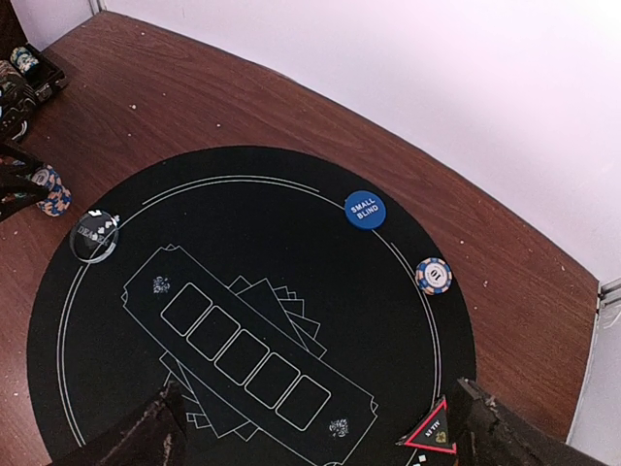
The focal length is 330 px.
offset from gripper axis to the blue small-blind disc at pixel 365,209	right 5.4 cm and down 3.9 cm
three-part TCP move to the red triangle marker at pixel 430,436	right 11.0 cm, down 20.2 cm and forward 10.0 cm
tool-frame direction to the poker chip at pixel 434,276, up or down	down
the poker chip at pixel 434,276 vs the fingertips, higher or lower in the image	higher
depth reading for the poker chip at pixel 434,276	33.4 cm
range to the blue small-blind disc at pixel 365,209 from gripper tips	29.3 cm
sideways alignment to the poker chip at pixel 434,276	right 12.4 cm
